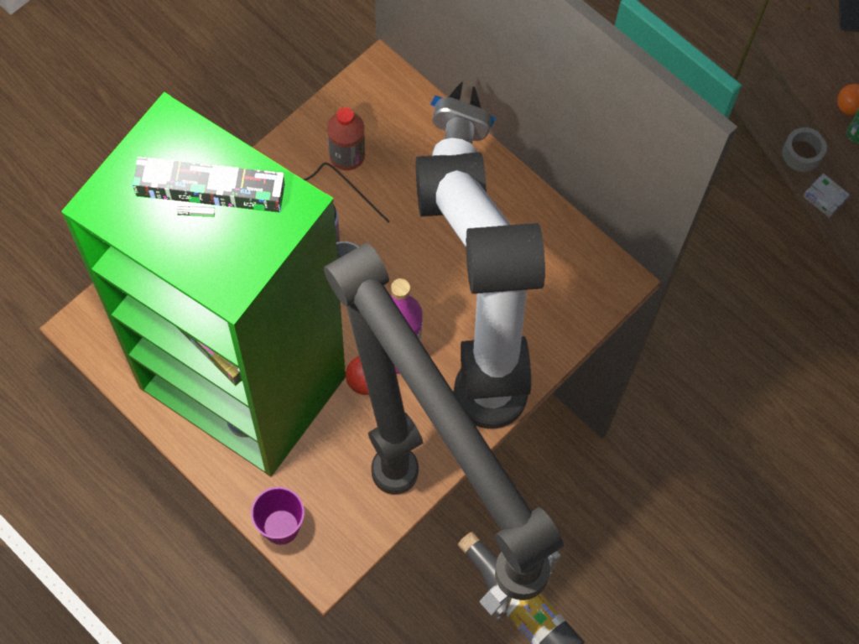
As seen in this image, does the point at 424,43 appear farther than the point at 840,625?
No

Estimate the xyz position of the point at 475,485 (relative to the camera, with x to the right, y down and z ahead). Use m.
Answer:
(0.060, 0.217, 2.047)

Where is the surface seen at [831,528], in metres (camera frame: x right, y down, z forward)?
(0.936, 0.481, 3.606)

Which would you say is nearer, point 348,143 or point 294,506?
point 294,506

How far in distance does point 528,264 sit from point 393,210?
625mm

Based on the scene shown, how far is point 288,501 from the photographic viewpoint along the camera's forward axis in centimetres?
260.7

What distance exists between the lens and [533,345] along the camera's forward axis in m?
2.78

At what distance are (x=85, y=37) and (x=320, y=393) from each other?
1795 millimetres

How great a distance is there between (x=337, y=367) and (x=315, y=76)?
1.55m

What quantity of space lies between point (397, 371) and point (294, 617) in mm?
981

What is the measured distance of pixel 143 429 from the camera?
270.2 cm

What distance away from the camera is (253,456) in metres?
2.68

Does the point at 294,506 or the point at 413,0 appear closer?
the point at 294,506

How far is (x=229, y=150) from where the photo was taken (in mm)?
2119

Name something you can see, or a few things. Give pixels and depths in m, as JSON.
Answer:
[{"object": "bottle", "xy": [346, 139], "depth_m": 2.803}]

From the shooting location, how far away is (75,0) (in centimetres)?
409.5

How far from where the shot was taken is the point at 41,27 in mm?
4062

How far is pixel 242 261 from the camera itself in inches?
81.01
